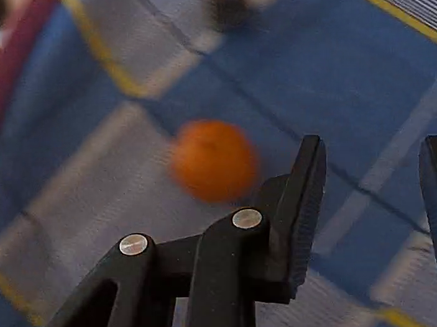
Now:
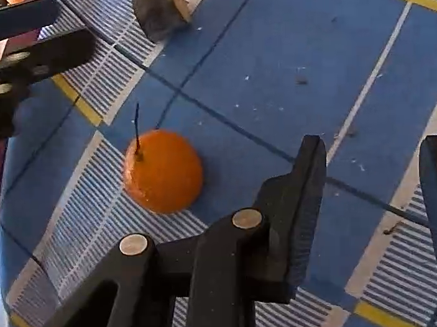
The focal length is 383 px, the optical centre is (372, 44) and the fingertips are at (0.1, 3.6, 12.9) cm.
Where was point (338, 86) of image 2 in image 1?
[387, 117]
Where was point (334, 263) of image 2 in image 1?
[360, 271]
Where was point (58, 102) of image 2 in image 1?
[89, 62]
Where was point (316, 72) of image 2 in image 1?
[369, 99]
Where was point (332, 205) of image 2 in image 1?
[369, 220]
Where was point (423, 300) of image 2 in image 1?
out of view
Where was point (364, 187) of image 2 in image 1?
[400, 207]
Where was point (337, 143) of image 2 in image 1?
[378, 165]
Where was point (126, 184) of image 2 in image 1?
[158, 163]
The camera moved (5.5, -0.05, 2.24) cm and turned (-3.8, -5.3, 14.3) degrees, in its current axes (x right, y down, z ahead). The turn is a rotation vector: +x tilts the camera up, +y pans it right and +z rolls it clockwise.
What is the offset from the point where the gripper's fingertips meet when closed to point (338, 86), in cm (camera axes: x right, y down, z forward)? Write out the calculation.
Same point in image 1: (387, 117)
Lens distortion: small
With the camera's turn undone = (387, 117) rotated by (3.8, 5.3, -14.3) degrees = (437, 81)
Disparity in x = 437 - 338 = 99 px
Pixels from centre = 437 - 372 = 65 px
Depth = (focal length * move right - pixels from centre * move ahead) / disparity = (383 * 5.5 - 65 * 2.24) / 99 = (2106.5 - 145.6) / 99 = 1960.9 / 99 = 19.8 cm
Right of the camera = (x - centre x) * depth / focal length = (338 - 372) * 19.8 / 383 = -1.8 cm
Down from the camera = (y - centre y) * depth / focal length = (86 - 44) * 19.8 / 383 = 2.2 cm
Offset = (right, down, depth) - fingertips = (-1.8, 2.2, 19.8) - (0.1, 3.6, 12.9) = (-1.9, -1.4, 6.9) cm
Between the fingers? no
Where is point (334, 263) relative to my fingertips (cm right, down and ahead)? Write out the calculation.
Same point in image 1: (360, 271)
Lens distortion: too large to triangulate
Estimated depth ~ 14.8 cm
Right of the camera ~ -1.6 cm
Down from the camera ~ 9.7 cm
Offset = (right, down, depth) - fingertips = (-1.6, 9.7, 14.8) - (0.1, 3.6, 12.9) = (-1.7, 6.1, 1.9) cm
Between the fingers? no
